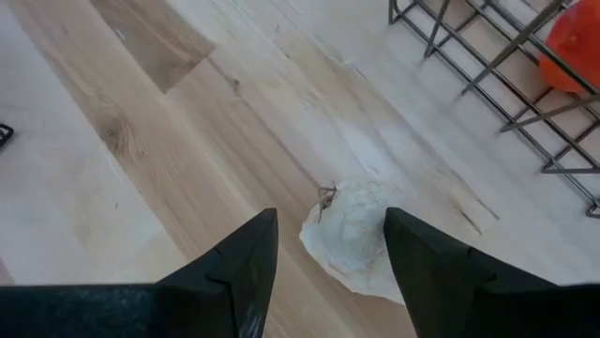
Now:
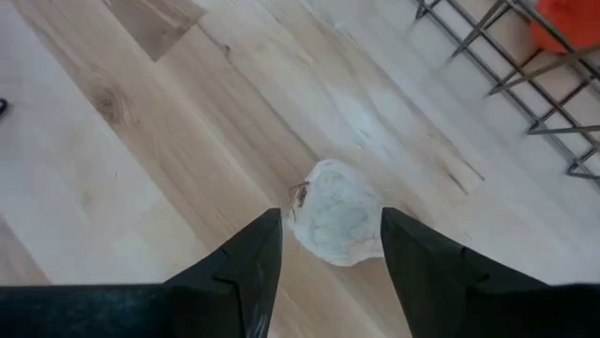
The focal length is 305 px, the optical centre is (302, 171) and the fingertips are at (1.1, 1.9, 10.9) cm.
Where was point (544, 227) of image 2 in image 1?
[564, 271]
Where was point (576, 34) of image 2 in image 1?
[589, 74]
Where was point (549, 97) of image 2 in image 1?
[565, 135]
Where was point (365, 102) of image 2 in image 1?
[374, 138]
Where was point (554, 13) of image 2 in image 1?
[565, 54]
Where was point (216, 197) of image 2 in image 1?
[216, 230]
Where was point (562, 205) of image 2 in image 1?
[582, 248]
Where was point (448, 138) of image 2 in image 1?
[459, 175]
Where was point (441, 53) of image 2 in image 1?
[450, 90]
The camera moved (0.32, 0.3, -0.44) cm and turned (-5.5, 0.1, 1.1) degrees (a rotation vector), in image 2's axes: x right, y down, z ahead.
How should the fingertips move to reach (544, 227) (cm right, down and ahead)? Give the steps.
Same point in image 1: (564, 271)
Lens distortion: small
Without the rotation = (564, 271) rotated by (5.5, -0.1, -1.1) degrees = (558, 235)
Parallax in x = 558 - 544 = 14 px
Pixels from centre = 558 - 302 = 256 px
Depth = (focal length · move right - pixels from centre · move ahead) / parallax = (305 · 0.32 - 256 · (-0.44)) / 14 = (97.6 - (-112.64)) / 14 = 210.24 / 14 = 15.0 cm
Right of the camera = (x - centre x) · depth / focal length = (544 - 302) · 15.0 / 305 = 11.9 cm
Down from the camera = (y - centre y) · depth / focal length = (227 - 171) · 15.0 / 305 = 2.8 cm
From the fingertips = (right, down, depth) - fingertips = (11.9, 2.8, 15.0) - (1.1, 1.9, 10.9) = (10.8, 0.9, 4.1) cm
Is that point where the fingertips would close? no
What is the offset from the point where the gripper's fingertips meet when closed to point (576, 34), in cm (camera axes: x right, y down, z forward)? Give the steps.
Same point in image 1: (589, 74)
Lens distortion: small
Without the rotation = (589, 74) rotated by (5.5, -0.1, -1.1) degrees = (596, 35)
Parallax in x = 596 - 576 = 20 px
Pixels from centre = 596 - 302 = 294 px
Depth = (focal length · move right - pixels from centre · move ahead) / parallax = (305 · 0.32 - 294 · (-0.44)) / 20 = (97.6 - (-129.36)) / 20 = 226.96 / 20 = 11.3 cm
Right of the camera = (x - centre x) · depth / focal length = (576 - 302) · 11.3 / 305 = 10.2 cm
Down from the camera = (y - centre y) · depth / focal length = (34 - 171) · 11.3 / 305 = -5.1 cm
From the fingertips = (right, down, depth) - fingertips = (10.2, -5.1, 11.3) - (1.1, 1.9, 10.9) = (9.1, -7.0, 0.4) cm
Is that point where the fingertips would close? no
